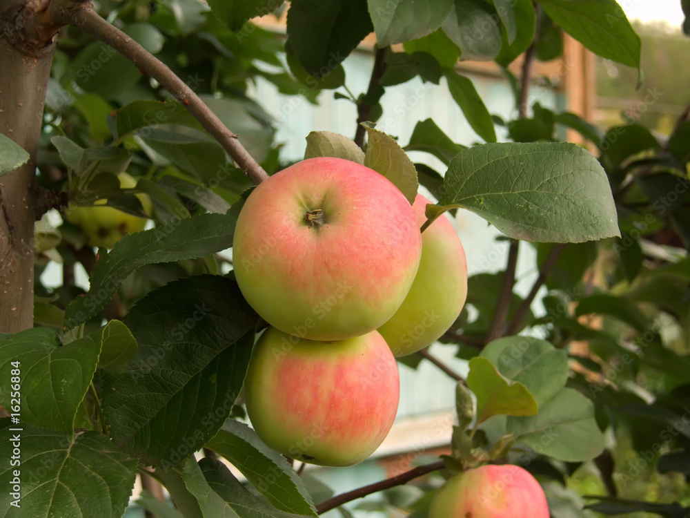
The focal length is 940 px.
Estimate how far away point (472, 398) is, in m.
0.501
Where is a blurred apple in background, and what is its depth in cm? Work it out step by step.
Pixel: (110, 218)
Endpoints: (83, 230), (150, 199)
Size in pixels = √((150 − 83)² + (230 − 199)²) = 74 px
Actual size ≈ 4.7 cm
Depth = focal length × actual size / size in pixels = 940 × 4.7 / 74 = 59.7 cm
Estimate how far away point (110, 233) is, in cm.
59.7
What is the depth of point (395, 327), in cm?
40.9
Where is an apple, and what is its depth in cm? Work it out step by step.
Pixel: (326, 248)
Endpoints: (234, 264), (420, 235)
Size in pixels = √((420 − 234)² + (264 − 235)²) = 188 px
Actual size ≈ 7.3 cm
Depth = focal length × actual size / size in pixels = 940 × 7.3 / 188 = 36.5 cm
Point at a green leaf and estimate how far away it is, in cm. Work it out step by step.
Pixel: (180, 369)
Endpoints: (140, 457), (221, 277)
Size in pixels = √((221 − 140)² + (457 − 277)²) = 197 px
Actual size ≈ 8.3 cm
Depth = focal length × actual size / size in pixels = 940 × 8.3 / 197 = 39.6 cm
